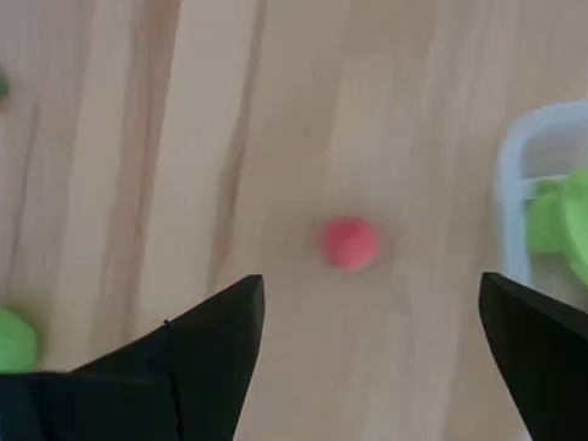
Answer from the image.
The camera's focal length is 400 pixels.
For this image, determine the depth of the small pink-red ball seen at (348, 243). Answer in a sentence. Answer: The depth is 20.4cm.
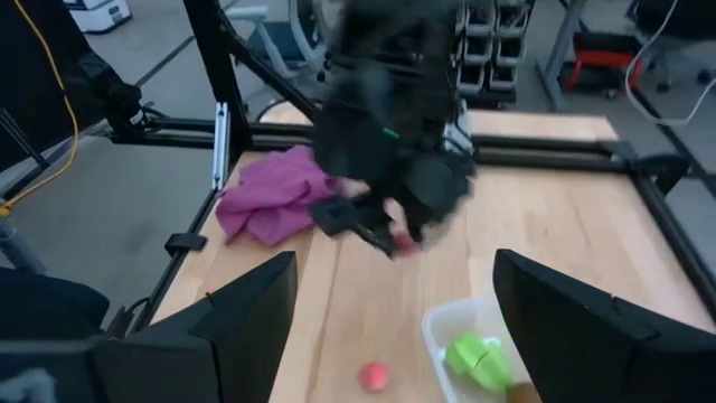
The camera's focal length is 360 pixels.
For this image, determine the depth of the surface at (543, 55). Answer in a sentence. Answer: The depth is 272.7cm.
